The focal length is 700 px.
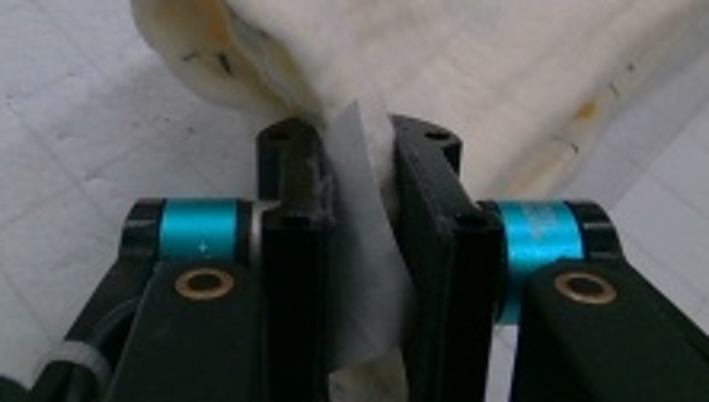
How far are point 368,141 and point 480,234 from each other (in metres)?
0.028

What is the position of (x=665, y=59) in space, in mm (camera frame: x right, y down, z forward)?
(81, -38, 187)

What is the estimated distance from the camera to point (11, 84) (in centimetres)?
13.5

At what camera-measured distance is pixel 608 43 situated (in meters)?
0.174

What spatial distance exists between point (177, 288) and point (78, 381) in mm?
13

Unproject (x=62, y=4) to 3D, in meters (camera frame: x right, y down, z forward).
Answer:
(-0.067, -0.045, 0.149)

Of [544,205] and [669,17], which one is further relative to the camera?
[669,17]

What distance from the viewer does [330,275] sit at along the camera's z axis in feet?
0.297

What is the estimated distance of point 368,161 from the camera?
0.097 metres

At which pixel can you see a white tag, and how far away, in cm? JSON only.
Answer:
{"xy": [362, 240], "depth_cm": 9.2}

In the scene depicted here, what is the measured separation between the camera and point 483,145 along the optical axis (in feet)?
0.466

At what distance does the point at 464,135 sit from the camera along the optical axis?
0.473 ft

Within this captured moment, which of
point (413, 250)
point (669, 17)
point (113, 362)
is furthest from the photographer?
point (669, 17)

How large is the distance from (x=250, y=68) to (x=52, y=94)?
45 mm

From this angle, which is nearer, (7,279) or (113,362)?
(113,362)

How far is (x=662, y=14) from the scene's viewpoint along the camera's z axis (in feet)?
0.606

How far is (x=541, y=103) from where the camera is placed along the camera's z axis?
15.7 cm

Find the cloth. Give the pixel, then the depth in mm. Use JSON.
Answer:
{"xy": [499, 1], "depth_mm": 176}
